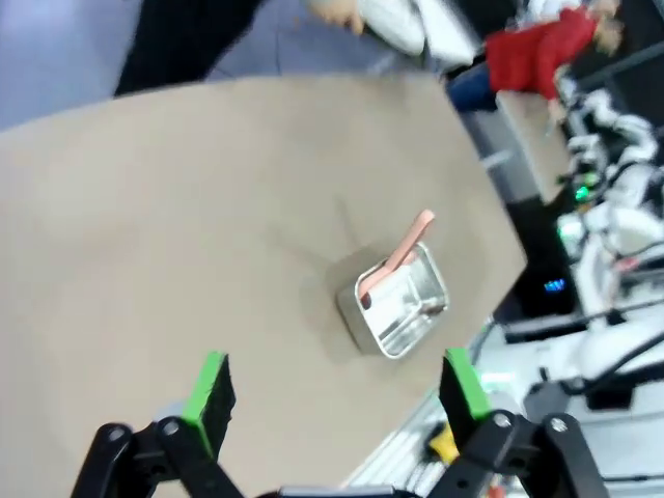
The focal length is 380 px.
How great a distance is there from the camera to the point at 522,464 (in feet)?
0.30

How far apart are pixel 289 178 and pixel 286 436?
1.167 ft

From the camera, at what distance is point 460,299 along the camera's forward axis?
0.72 meters

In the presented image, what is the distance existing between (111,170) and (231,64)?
143.1cm

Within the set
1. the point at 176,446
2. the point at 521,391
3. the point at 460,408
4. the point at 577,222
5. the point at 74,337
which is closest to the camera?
the point at 176,446

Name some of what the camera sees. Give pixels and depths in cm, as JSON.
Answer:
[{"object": "table", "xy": [156, 227], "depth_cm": 40.6}, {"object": "pan", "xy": [399, 301], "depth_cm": 61.4}]

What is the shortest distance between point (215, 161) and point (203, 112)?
79 mm

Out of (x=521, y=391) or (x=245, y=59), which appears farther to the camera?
(x=245, y=59)

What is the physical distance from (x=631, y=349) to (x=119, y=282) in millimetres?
920

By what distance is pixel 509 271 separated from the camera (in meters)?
0.90

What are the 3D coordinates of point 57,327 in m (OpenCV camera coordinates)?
(-0.280, 0.074, 0.309)

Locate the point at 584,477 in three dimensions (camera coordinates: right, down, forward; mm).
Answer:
(63, 56, 67)

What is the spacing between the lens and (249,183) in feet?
1.64

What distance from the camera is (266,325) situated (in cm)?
46.0

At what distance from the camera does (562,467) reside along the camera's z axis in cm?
7.4

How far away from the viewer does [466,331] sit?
0.71m

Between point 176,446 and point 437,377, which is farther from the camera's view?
point 437,377

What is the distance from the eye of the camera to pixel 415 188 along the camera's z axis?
732mm
